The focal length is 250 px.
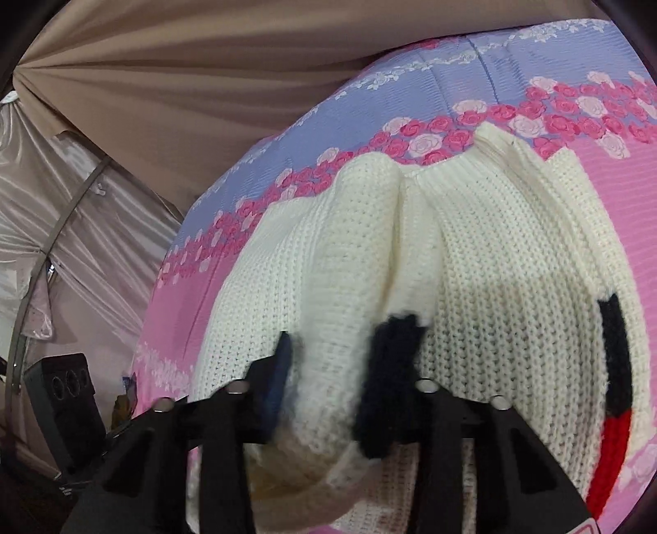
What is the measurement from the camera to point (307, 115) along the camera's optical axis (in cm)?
38.4

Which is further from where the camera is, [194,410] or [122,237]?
[122,237]

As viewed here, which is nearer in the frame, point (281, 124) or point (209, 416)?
point (209, 416)

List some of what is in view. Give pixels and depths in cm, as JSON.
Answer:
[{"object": "dark-cuffed sleeve", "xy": [390, 370], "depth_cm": 8.8}]

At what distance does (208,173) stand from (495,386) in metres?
0.85

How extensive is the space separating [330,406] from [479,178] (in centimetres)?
15.1

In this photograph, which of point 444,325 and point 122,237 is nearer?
point 444,325

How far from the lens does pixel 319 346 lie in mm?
104

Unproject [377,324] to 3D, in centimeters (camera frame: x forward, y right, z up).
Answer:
(10.4, 2.0, -2.0)

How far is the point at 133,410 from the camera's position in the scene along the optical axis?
463 millimetres

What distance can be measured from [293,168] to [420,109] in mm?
209

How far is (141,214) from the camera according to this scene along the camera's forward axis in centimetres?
71.0

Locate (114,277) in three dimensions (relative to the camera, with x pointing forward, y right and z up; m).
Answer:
(0.607, -0.707, -0.002)

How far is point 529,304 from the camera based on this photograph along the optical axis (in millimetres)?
89

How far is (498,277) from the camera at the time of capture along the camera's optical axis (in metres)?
0.10

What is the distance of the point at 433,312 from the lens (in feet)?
0.38

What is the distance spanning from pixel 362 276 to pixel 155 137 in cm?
78.4

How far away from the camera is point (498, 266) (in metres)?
0.11
